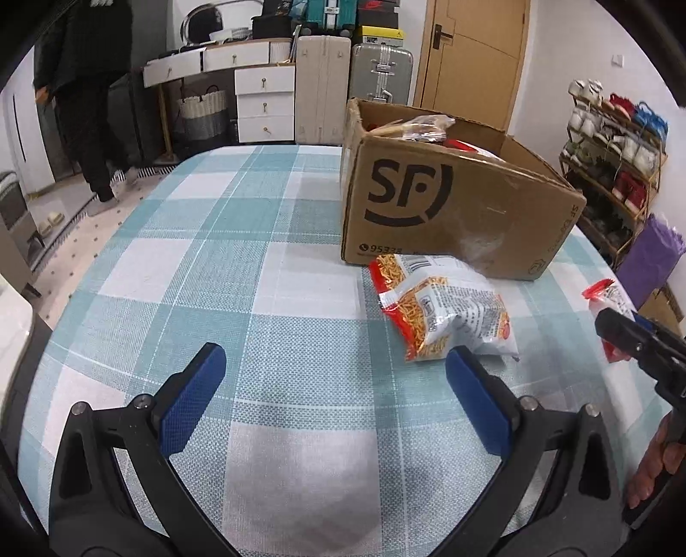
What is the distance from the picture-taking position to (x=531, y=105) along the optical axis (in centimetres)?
165.2

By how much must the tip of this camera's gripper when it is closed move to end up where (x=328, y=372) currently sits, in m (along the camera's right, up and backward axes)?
(-0.005, -0.035, -0.037)

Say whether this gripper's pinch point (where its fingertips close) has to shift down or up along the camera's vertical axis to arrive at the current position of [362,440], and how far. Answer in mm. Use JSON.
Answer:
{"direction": "down", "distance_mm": 69}

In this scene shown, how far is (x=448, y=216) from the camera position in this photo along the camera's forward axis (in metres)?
0.192

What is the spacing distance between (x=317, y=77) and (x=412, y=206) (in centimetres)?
166.4

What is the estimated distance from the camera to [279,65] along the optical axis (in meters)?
1.297

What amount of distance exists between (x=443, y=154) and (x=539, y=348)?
19.3 centimetres

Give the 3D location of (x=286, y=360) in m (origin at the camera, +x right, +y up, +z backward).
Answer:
(-0.034, -0.063, -0.171)

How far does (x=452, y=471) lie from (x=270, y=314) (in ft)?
0.572

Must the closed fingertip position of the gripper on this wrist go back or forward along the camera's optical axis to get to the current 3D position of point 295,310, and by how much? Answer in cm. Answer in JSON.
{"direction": "forward", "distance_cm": 7.1}

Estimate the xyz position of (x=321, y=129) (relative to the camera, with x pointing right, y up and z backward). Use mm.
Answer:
(-104, 954, -1625)

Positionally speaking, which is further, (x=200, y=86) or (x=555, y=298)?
(x=200, y=86)

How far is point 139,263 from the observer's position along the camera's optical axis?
0.221 meters

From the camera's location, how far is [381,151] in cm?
16.1

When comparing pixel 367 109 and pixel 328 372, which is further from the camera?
pixel 367 109

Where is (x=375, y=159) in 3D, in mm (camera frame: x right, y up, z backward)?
(26, 74, -166)

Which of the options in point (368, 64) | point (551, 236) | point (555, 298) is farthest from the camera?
point (368, 64)

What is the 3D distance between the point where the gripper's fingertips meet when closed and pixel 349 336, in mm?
61

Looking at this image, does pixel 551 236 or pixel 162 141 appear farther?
pixel 162 141

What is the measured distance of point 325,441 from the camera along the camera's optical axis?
13.3 centimetres

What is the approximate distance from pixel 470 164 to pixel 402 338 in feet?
0.452

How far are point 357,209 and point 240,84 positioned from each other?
1.782m

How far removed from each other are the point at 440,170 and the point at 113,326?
11.56 inches

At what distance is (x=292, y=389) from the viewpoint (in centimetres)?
15.6

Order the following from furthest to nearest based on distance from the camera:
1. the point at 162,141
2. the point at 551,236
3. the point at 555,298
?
1. the point at 162,141
2. the point at 555,298
3. the point at 551,236

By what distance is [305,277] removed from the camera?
22.9 centimetres

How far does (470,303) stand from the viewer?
0.154m
